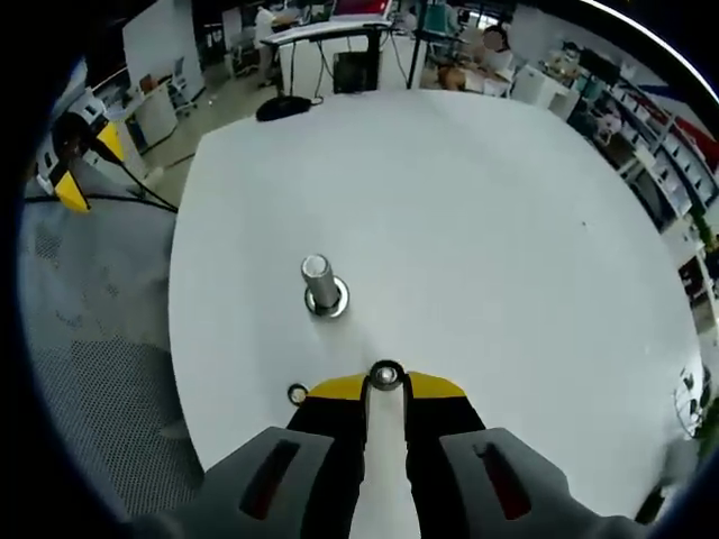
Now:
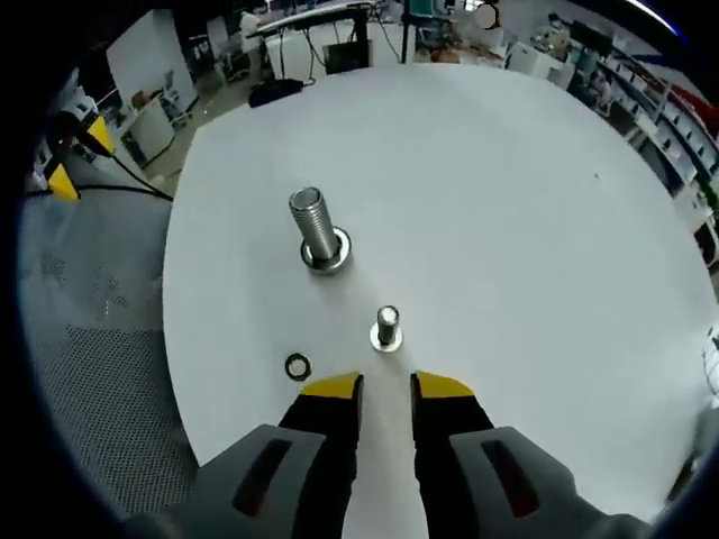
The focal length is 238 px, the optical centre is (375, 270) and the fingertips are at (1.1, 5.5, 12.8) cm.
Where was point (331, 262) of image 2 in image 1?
[331, 310]
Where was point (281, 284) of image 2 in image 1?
[284, 322]
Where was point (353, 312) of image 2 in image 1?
[349, 355]
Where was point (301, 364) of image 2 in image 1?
[301, 392]
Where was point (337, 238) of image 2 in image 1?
[337, 289]
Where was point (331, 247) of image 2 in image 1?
[332, 298]
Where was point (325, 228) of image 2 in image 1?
[328, 284]
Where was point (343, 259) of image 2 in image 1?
[341, 310]
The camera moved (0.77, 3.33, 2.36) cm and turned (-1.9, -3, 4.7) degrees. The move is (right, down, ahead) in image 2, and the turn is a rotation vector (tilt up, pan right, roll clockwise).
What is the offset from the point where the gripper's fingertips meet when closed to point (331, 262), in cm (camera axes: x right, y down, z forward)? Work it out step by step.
Same point in image 1: (331, 310)
Lens distortion: small
Without the rotation = (331, 310) rotated by (1.9, 3, -4.7) degrees = (347, 305)
Parallax in y = 305 - 262 = 43 px
Pixels from centre = 305 - 270 = 35 px
Depth = (focal length * move down - pixels from centre * move ahead) / parallax = (238 * 3.33 - 35 * 2.36) / 43 = (792.54 - 82.6) / 43 = 709.94 / 43 = 16.5 cm
Right of the camera = (x - centre x) * depth / focal length = (331 - 375) * 16.5 / 238 = -3.1 cm
Down from the camera = (y - centre y) * depth / focal length = (262 - 270) * 16.5 / 238 = -0.6 cm
Offset = (right, down, depth) - fingertips = (-3.1, -0.6, 16.5) - (1.1, 5.5, 12.8) = (-4.2, -6.1, 3.7) cm
Would the fingertips close on that exact spot? no
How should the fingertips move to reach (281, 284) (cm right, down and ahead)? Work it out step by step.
Same point in image 1: (284, 322)
Lens distortion: too large to triangulate
Estimated depth: about 17.2 cm
Right of the camera: about -7.2 cm
Down from the camera: about 1.1 cm
Offset = (right, down, depth) - fingertips = (-7.2, 1.1, 17.2) - (1.1, 5.5, 12.8) = (-8.3, -4.4, 4.4) cm
Would the fingertips close on that exact spot? no
